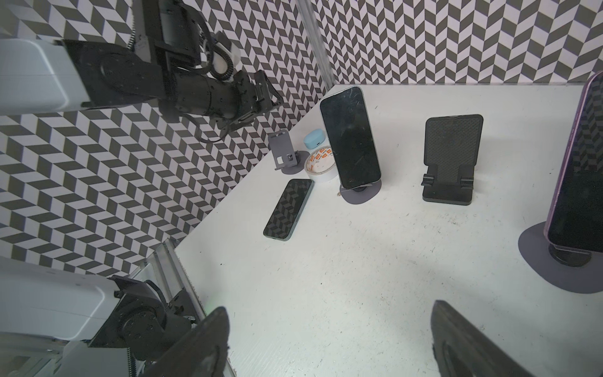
how long the black textured folding stand at (451, 147) in real life
Give it in centimetres.

about 12.4 centimetres

Please tell me the depth of the black textured folding stand at (451, 147) as seen from the camera. Give it in centimetres.

about 29.6 centimetres

